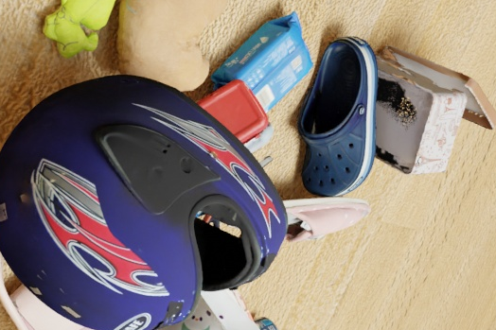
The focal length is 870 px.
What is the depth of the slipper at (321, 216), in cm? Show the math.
Edge pixels: (287, 221), (369, 213)
Actual size across the view ≈ 12.5 cm
Size in the image = √((369 - 287)² + (221 - 213)²) = 82 px
Distance from the camera = focal length × actual size / size in the image = 870 × 12.5 / 82 = 132.6 cm
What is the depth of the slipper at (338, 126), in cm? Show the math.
Edge pixels: (340, 37), (334, 196)
Actual size across the view ≈ 23.2 cm
Size in the image = √((340 - 334)² + (196 - 37)²) = 159 px
Distance from the camera = focal length × actual size / size in the image = 870 × 23.2 / 159 = 126.9 cm
